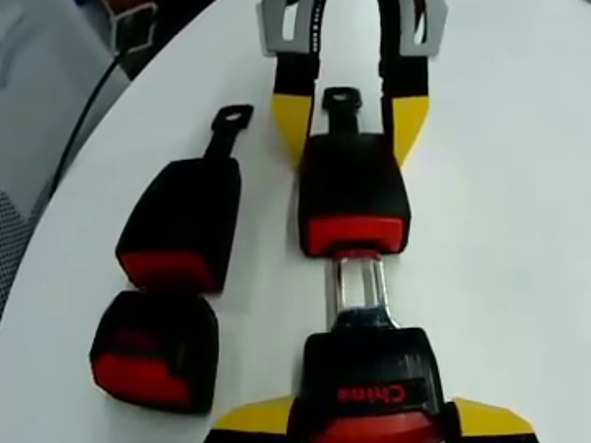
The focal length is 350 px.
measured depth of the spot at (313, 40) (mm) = 169
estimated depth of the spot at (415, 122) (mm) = 186
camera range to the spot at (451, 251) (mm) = 168
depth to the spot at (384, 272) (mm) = 165
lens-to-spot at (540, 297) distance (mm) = 144
